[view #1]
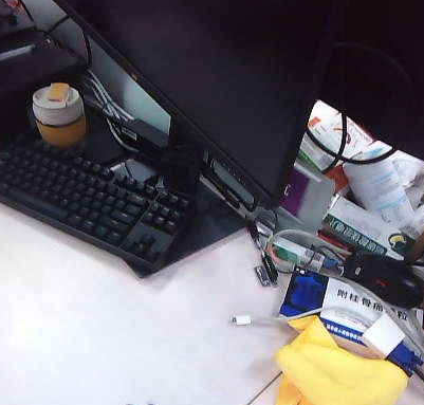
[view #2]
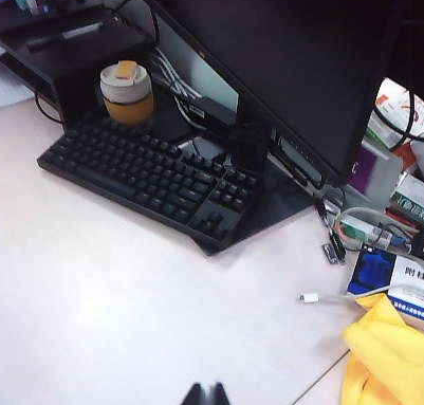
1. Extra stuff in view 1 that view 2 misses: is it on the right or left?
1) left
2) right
2
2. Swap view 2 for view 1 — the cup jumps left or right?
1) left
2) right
1
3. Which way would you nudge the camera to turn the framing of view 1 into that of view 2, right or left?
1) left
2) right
1
